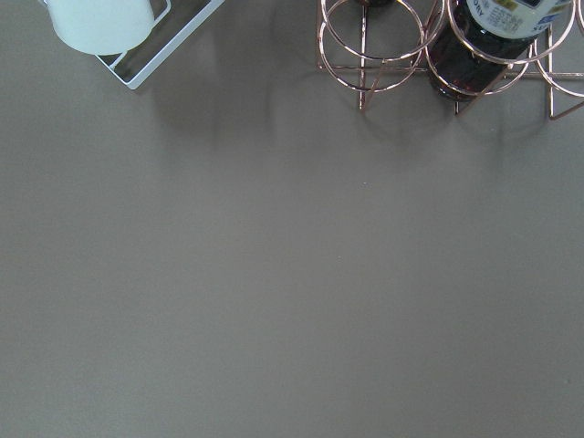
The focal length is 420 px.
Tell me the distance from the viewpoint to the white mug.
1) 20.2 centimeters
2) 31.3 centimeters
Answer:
2)
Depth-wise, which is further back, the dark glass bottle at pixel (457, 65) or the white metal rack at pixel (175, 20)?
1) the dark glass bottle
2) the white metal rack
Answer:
2)
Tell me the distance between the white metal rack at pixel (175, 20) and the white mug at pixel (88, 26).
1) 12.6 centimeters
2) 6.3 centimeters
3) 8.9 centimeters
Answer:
1)
